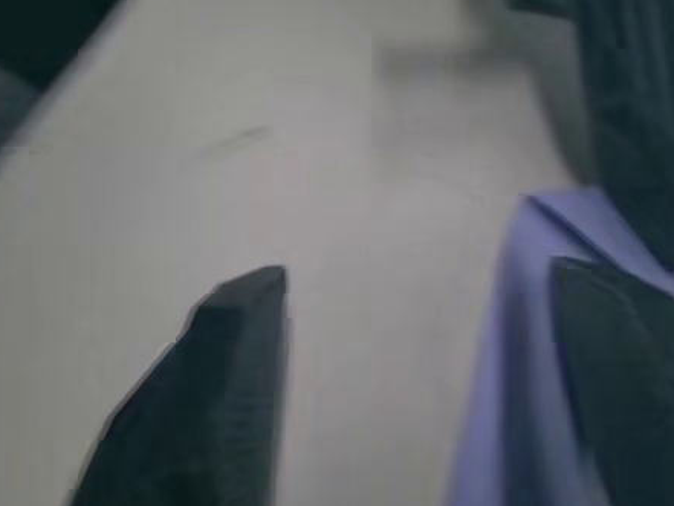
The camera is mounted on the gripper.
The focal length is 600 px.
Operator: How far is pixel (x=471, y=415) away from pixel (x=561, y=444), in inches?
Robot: Somewhere around 0.6 inches.
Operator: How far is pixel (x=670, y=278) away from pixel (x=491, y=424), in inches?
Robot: Somewhere around 2.1 inches.
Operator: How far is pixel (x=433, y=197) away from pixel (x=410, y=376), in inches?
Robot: Somewhere around 1.8 inches.
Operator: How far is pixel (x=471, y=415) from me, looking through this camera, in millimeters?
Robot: Roughly 106 millimeters from the viewpoint.
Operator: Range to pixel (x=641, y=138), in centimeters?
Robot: Close to 12.2 centimeters.
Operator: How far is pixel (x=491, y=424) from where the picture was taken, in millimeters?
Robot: 105 millimeters from the camera.
